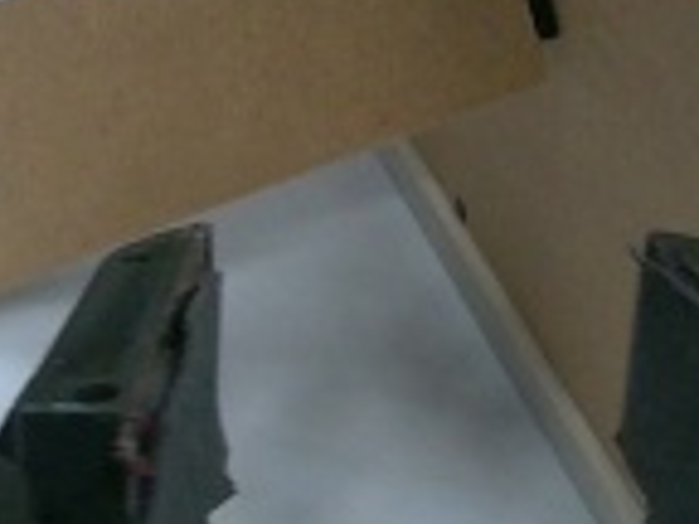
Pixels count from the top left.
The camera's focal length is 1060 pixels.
please estimate depth for the strut at pixel (128, 104)
Reply in plain English. -> Seen from the camera, the strut at pixel (128, 104) lies at a depth of 213 millimetres.
Distance of the point at (691, 507) from the lens? Reply in plain English. -> In this image, the depth of the point at (691, 507) is roughly 92 millimetres.
Find the depth of the point at (313, 492). Reply in plain English. -> The camera sees the point at (313, 492) at a depth of 244 millimetres.
What's the z-distance of the point at (162, 2) from the camera? Reply in plain English. -> The point at (162, 2) appears at a camera distance of 205 millimetres.
Tell me how far into the scene the point at (41, 409) sits, measured from the camera. Reply in plain English. -> The range from the camera to the point at (41, 409) is 76 millimetres.
